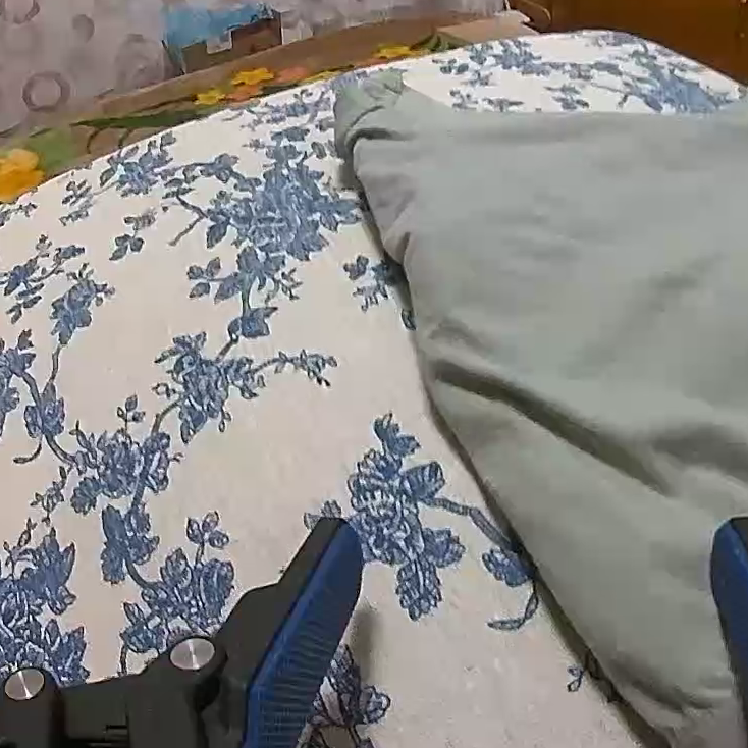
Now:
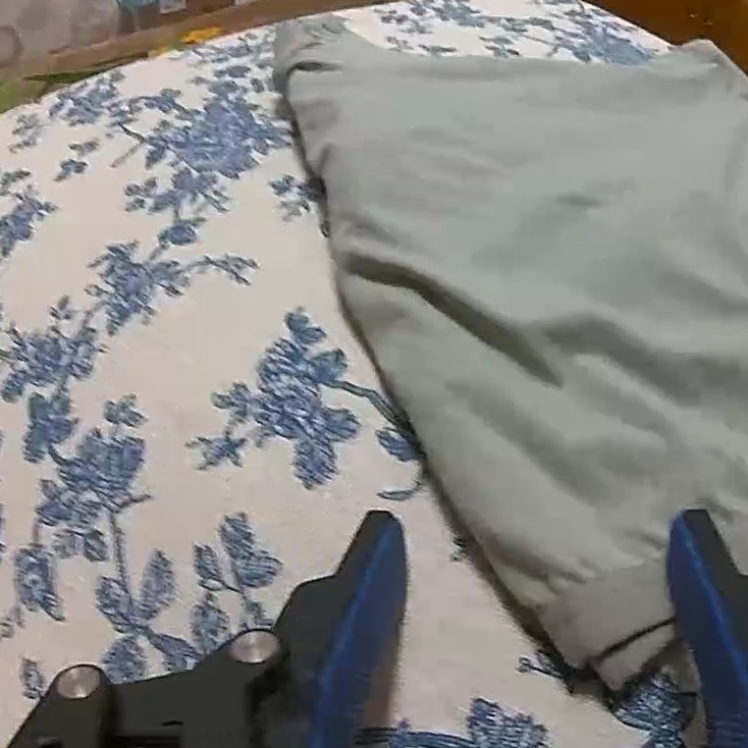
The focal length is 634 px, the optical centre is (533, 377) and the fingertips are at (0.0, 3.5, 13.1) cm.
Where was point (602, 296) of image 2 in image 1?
[705, 395]
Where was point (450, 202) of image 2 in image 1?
[539, 295]
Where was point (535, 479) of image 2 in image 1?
[655, 601]
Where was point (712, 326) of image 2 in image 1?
out of view
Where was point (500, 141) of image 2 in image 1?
[581, 215]
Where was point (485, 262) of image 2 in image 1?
[582, 365]
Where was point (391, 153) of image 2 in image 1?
[472, 239]
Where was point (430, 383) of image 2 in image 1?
[537, 501]
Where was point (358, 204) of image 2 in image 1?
[445, 304]
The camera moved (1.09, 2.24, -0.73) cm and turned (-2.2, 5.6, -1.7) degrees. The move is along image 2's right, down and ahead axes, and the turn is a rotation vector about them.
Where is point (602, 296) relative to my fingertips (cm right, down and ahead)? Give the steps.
In image 1: (705, 395)
Lens distortion: small
Corrected for the turn = (705, 395) rotated by (2.2, -5.6, 1.7) degrees = (640, 375)
Parallax in y = 375 - 296 = 79 px
Pixels from centre = 375 - 377 = -2 px
Depth = (focal length * move down - pixels from centre * move ahead) / parallax = (634 * 2.24 - (-2) * (-0.73)) / 79 = (1420.16 - 1.46) / 79 = 1418.7 / 79 = 18.0 cm
Right of the camera = (x - centre x) * depth / focal length = (602 - 533) * 18.0 / 634 = 2.0 cm
Down from the camera = (y - centre y) * depth / focal length = (296 - 377) * 18.0 / 634 = -2.3 cm
From the fingertips = (right, down, depth) - fingertips = (2.0, -2.3, 18.0) - (0.0, 3.5, 13.1) = (2.0, -5.8, 4.9) cm
Would the fingertips close on that exact spot? no
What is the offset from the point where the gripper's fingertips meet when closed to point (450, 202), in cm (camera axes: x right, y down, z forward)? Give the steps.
In image 1: (539, 295)
Lens distortion: too large to triangulate
Depth by eye: about 19.6 cm
Right of the camera: about -2.6 cm
Down from the camera: about -5.6 cm
From the fingertips = (right, down, depth) - fingertips = (-2.6, -5.6, 19.6) - (0.0, 3.5, 13.1) = (-2.6, -9.1, 6.5) cm
Would the fingertips close on that exact spot? no
